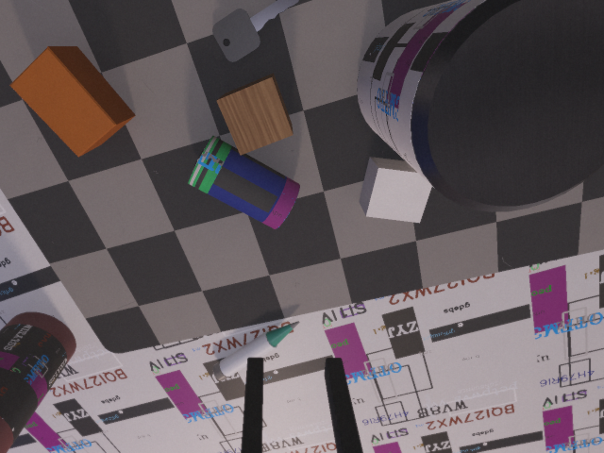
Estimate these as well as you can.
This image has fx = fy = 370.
A string stretched from the block located at column 394, row 191 to the can located at column 507, row 94 would measure 10.7 centimeters.
The z-distance from the camera to the spot at pixel column 92, row 81 is 19.6 centimeters.
From the look of it, the spot at pixel column 356, row 405 is 34.6 centimeters from the camera.
Measured in 3D, the distance from the battery located at column 244, row 183 to the cube located at column 256, row 114 is 3.9 centimeters.
